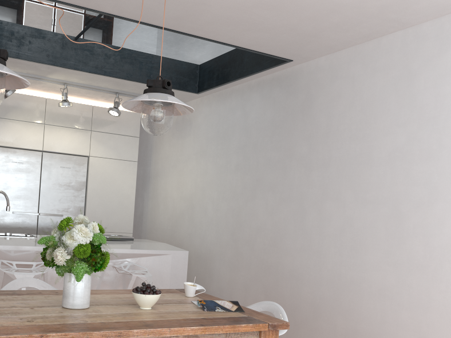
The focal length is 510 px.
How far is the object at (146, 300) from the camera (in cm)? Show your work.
Opposite edges: (132, 294), (160, 296)
Real span ≈ 13.9 cm
Span in the image = √((160 − 132)² + (296 − 294)²) = 28 px
Depth = focal length × real span ÷ span in the image = 510 × 13.9 ÷ 28 = 253.2 cm
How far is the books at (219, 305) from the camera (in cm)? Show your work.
Opposite edges: (197, 305), (240, 306)
Real span ≈ 23.2 cm
Span in the image = √((240 − 197)² + (306 − 305)²) = 43 px
Depth = focal length × real span ÷ span in the image = 510 × 23.2 ÷ 43 = 275.2 cm
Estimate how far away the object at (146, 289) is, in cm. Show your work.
Opposite edges: (132, 290), (161, 290)
Real span ≈ 14.3 cm
Span in the image = 161 − 132 = 29 px
Depth = focal length × real span ÷ span in the image = 510 × 14.3 ÷ 29 = 251.5 cm
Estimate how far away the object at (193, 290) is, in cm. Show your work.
Opposite edges: (184, 289), (205, 289)
Real span ≈ 12.3 cm
Span in the image = 205 − 184 = 21 px
Depth = focal length × real span ÷ span in the image = 510 × 12.3 ÷ 21 = 298.7 cm
